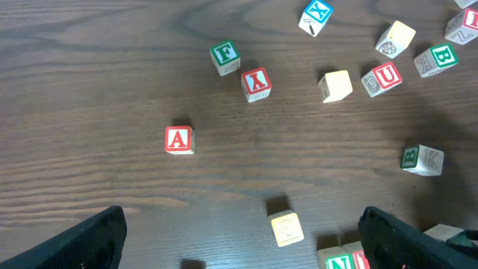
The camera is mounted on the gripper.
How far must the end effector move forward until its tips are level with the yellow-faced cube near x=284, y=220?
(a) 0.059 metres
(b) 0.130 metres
(b)
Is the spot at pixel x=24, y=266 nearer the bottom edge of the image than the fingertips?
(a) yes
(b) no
(a)
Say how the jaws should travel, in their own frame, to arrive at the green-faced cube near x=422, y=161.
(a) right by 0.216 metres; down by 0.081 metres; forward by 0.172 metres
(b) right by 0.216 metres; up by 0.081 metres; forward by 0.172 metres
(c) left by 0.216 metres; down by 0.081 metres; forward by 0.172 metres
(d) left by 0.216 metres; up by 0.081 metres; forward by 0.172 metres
(a)
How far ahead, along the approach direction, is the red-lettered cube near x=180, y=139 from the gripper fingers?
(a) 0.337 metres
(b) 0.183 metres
(b)
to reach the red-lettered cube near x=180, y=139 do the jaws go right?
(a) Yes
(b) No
(b)
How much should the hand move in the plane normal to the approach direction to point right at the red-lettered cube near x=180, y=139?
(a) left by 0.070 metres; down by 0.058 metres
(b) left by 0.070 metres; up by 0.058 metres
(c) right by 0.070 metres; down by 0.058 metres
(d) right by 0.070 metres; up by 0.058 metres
(a)
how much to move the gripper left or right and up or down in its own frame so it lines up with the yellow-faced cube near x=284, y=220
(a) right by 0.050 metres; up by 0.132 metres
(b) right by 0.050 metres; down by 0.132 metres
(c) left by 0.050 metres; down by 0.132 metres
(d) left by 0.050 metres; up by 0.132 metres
(b)
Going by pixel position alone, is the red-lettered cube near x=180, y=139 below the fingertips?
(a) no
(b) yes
(a)
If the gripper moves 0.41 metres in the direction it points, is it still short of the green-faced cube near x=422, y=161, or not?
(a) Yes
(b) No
(b)
